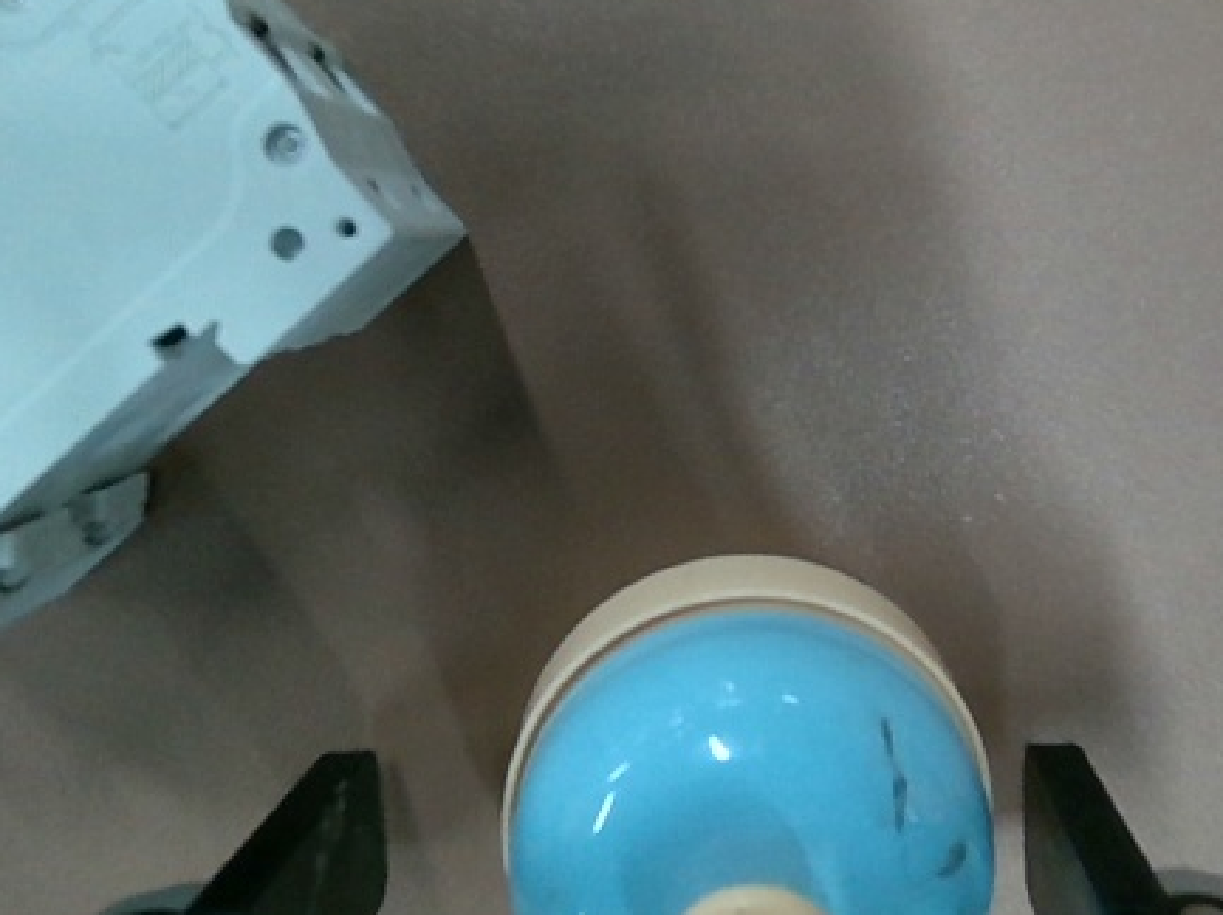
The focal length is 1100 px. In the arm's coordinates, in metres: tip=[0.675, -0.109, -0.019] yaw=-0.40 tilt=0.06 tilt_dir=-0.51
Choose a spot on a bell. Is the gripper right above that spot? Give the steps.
Bell: pixel (755, 803)
Spot straight below the gripper: (702, 766)
Offset right in the image ≈ 0.006 m
Offset up in the image ≈ 0.020 m (measured parallel to the ground, though from here the point appears below the landing spot)
Image right, in the arm's axes = (cos(yaw), sin(yaw)) = (cos(-0.40), sin(-0.40)) = (0.921, -0.389)
Image up, in the arm's axes = (-sin(yaw), cos(yaw)) = (0.389, 0.921)
Move = offset right × image right + offset up × image up = 0.006 × (0.921, -0.389) + 0.020 × (0.389, 0.921) = (0.013, 0.016) m
Target = tip + move = (0.675, -0.109) + (0.013, 0.016) = (0.688, -0.093) m
Distance to move = √(0.013² + 0.016²) = 0.021 m
Lined up (within 0.02 m)? 0.021 ≥ 0.02, so no
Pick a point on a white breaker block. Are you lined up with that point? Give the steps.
White breaker block: pixel (91, 312)
Spot straight below the gripper: (702, 766)
Offset right in the image ≈ -0.058 m
Offset up in the image ≈ 0.072 m
Image right, in the arm's axes = (cos(yaw), sin(yaw)) = (cos(-0.40), sin(-0.40)) = (0.921, -0.389)
Image up, in the arm's axes = (-sin(yaw), cos(yaw)) = (0.389, 0.921)
Move = offset right × image right + offset up × image up = -0.058 × (0.921, -0.389) + 0.072 × (0.389, 0.921) = (-0.025, 0.089) m
Target = tip + move = (0.675, -0.109) + (-0.025, 0.089) = (0.650, -0.020) m
Distance to move = √((-0.025)² + 0.089²) = 0.092 m
Lined up (within 0.02 m)? 0.092 ≥ 0.02, so no
